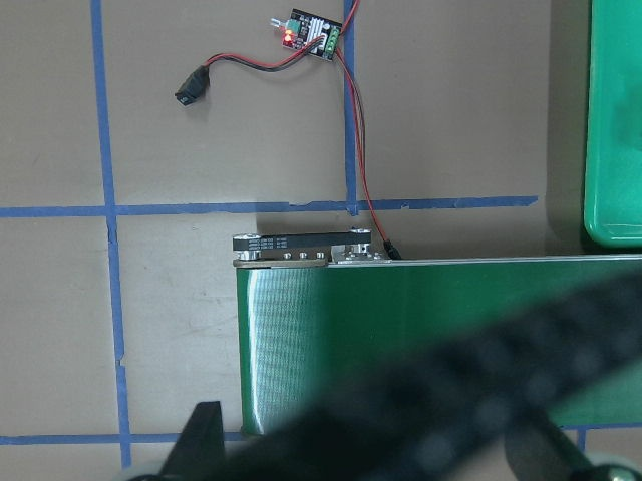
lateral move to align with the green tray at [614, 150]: 0.27 meters right
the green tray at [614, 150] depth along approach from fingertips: 0.32 meters
